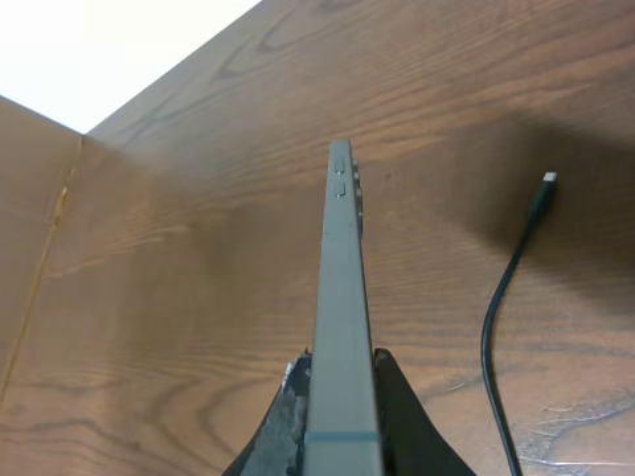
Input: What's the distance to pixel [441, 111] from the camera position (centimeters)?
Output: 34.7 centimeters.
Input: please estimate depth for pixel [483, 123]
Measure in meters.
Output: 0.317 meters.
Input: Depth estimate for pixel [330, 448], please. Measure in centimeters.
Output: 6.4 centimeters.
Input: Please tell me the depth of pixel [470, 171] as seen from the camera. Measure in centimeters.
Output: 31.2 centimeters.
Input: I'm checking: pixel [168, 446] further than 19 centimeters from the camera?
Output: Yes.
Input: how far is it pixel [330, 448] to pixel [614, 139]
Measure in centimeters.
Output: 27.8 centimeters.
